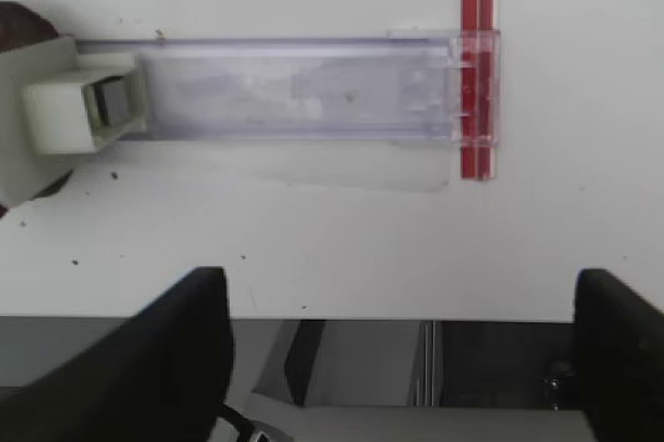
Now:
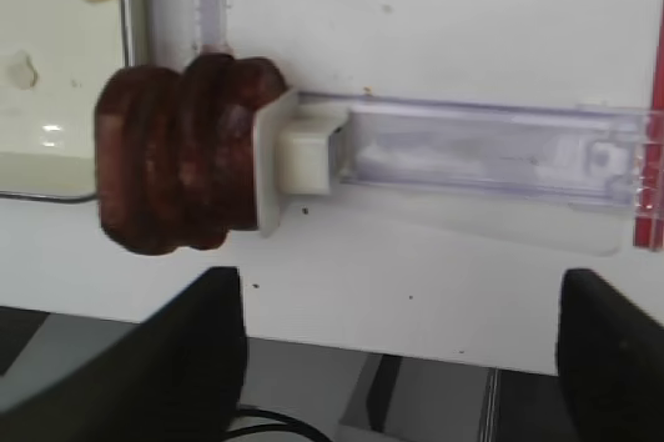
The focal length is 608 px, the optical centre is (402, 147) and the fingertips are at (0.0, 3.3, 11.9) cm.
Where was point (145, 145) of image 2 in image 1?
out of view
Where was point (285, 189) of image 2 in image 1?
[38, 150]
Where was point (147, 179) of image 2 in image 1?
out of view
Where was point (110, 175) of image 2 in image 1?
out of view
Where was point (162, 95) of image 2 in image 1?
out of view
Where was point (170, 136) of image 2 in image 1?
out of view
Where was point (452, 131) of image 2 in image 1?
[259, 72]
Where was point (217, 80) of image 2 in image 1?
out of view
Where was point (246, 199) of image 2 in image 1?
out of view
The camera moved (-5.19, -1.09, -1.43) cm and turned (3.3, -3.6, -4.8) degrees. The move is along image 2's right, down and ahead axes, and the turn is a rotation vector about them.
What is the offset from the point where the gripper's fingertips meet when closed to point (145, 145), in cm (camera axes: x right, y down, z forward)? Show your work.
In image 1: out of view, so can't triangulate
Depth ≈ 17.4 cm
Right of the camera = (x − centre x) × depth ÷ focal length = (145 − 402) × 17.4 ÷ 608 = -7.4 cm
Down from the camera = (y − centre y) × depth ÷ focal length = (145 − 147) × 17.4 ÷ 608 = -0.1 cm
Offset = (right, down, depth) − fingertips = (-7.4, -0.1, 17.4) − (0.0, 3.3, 11.9) = (-7.4, -3.4, 5.5) cm
Between the fingers? no
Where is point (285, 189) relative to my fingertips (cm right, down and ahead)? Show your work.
In image 1: (38, 150)
Lens distortion: small
With the camera's turn undone = (38, 150) rotated by (-3.3, 3.6, 4.8) degrees = (87, 156)
Disparity in x = 87 − 285 = -198 px
Pixels from centre = 87 − 402 = -315 px
Depth = (focal length × move right − pixels from centre × move ahead) ÷ disparity = (608 × (-5.19) − (-315) × (-1.43)) ÷ (-198) = (-3155.52 − 450.45) ÷ (-198) = -3605.97 ÷ (-198) = 18.2 cm
Right of the camera = (x − centre x) × depth ÷ focal length = (285 − 402) × 18.2 ÷ 608 = -3.5 cm
Down from the camera = (y − centre y) × depth ÷ focal length = (189 − 147) × 18.2 ÷ 608 = 1.3 cm
Offset = (right, down, depth) − fingertips = (-3.5, 1.3, 18.2) − (0.0, 3.3, 11.9) = (-3.5, -2.0, 6.3) cm
Between the fingers? no
